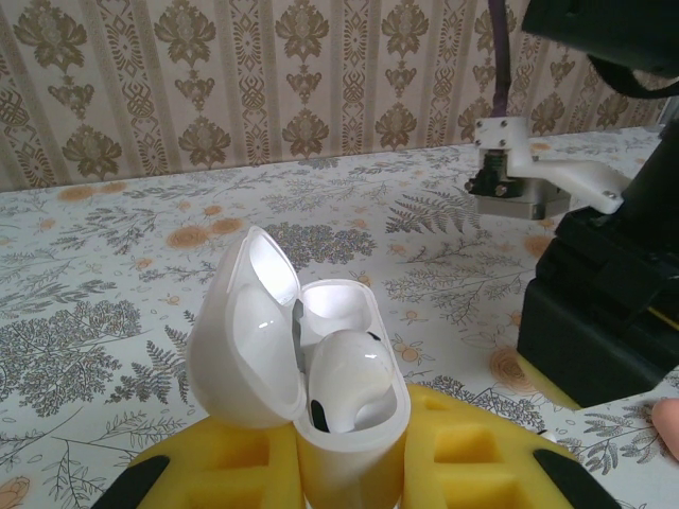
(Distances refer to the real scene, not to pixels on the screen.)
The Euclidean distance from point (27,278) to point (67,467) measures 20.9 cm.
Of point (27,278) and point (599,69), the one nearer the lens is point (599,69).
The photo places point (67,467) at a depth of 23.6 cm.
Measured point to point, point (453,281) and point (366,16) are 37.9 cm apart.
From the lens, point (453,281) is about 37.8 cm away.
